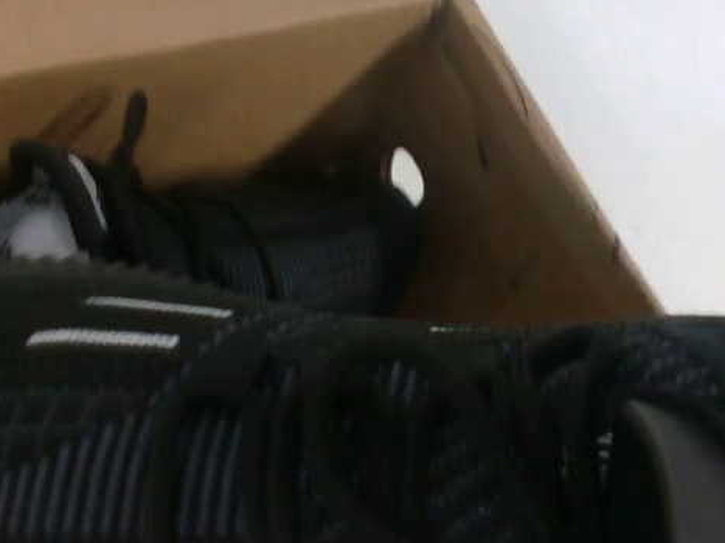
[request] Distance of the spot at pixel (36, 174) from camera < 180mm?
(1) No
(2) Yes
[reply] (1)
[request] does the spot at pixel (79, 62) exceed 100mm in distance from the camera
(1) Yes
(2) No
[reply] (1)
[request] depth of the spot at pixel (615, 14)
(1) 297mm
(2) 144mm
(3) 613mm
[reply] (3)
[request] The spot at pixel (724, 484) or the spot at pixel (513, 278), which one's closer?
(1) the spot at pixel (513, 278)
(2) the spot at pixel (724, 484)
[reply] (2)
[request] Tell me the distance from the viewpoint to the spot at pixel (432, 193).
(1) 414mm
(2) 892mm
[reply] (1)
